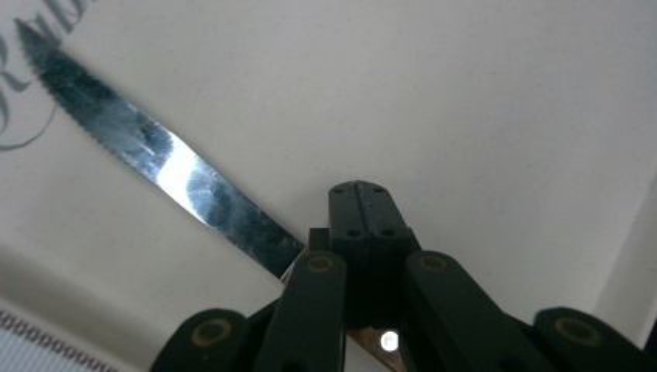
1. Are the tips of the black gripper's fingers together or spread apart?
Together
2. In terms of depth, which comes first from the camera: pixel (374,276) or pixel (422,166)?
Pixel (374,276) is the nearer one.
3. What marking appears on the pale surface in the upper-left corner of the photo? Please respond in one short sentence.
The surface bears dark grey, script-style lettering.
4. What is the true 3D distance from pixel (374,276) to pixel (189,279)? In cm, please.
Looks like 6.3 cm.
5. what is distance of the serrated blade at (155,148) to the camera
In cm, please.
10.8 cm, roughly.
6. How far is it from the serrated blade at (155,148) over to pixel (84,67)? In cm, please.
3.4 cm or so.
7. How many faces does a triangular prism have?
Five faces
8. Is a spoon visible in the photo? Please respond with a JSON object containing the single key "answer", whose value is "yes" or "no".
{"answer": "no"}
